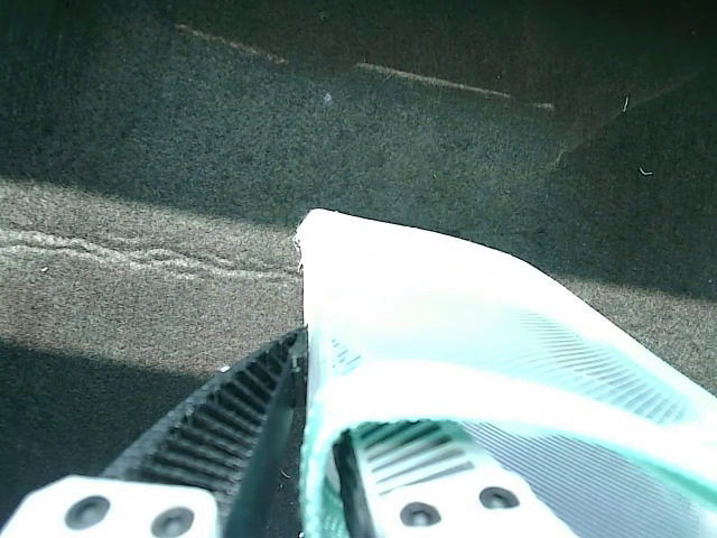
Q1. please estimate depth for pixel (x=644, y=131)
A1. 28.7 centimeters

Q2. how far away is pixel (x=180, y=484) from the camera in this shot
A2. 8.2 centimeters

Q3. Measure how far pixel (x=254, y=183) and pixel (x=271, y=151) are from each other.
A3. 1.8 centimeters

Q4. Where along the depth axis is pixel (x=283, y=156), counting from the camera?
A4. 26.1 centimeters

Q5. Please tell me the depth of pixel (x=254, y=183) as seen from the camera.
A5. 26.0 centimeters

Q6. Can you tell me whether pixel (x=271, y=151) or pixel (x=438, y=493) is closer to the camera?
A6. Pixel (x=438, y=493)

